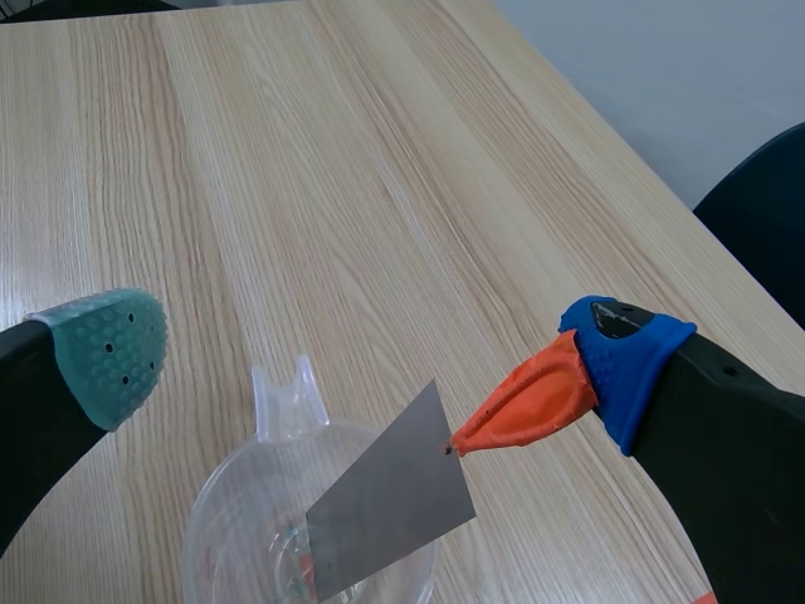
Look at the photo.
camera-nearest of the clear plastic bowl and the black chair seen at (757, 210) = clear plastic bowl
